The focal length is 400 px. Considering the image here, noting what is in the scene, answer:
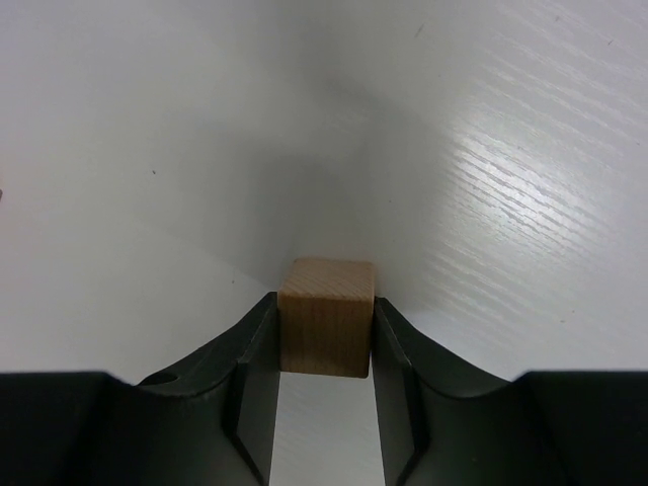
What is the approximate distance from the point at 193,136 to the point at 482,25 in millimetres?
99

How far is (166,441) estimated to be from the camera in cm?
5.0

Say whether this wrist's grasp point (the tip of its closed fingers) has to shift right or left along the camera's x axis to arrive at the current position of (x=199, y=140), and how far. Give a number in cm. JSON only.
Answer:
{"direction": "left", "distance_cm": 4.4}

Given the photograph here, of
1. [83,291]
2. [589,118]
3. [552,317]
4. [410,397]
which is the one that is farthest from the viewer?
[83,291]

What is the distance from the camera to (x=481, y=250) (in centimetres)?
13.8

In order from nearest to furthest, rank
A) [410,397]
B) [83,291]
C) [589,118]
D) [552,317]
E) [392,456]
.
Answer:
[410,397] → [392,456] → [589,118] → [552,317] → [83,291]

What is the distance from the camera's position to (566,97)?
11.8 cm

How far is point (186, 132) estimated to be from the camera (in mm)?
140

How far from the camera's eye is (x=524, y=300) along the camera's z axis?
0.141m

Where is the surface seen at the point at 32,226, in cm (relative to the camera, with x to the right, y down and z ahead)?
(-12.3, -0.9, 16.3)

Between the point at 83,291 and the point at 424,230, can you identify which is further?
the point at 83,291

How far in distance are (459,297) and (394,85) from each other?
0.251 ft

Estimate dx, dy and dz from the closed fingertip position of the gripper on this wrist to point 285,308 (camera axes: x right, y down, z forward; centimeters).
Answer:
(-1.2, -0.3, -2.4)

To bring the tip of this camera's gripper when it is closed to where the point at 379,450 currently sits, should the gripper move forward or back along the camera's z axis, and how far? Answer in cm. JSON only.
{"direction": "forward", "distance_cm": 2.5}

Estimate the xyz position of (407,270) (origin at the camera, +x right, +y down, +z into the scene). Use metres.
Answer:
(0.028, 0.008, 0.144)

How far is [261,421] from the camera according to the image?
0.326ft

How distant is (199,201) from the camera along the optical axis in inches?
5.82

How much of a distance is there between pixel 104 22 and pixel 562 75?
0.147 m

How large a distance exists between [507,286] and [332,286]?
2.49 inches

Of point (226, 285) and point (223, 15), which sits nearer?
point (223, 15)

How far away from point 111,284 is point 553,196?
0.563 feet

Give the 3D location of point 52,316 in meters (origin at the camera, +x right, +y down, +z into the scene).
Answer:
(-0.126, 0.031, 0.177)

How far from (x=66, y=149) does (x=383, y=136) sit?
0.119 metres

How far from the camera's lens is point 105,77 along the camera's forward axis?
137mm

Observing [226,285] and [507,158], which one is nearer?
[507,158]

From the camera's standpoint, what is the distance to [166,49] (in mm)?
131

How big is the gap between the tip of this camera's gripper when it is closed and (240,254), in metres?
0.037
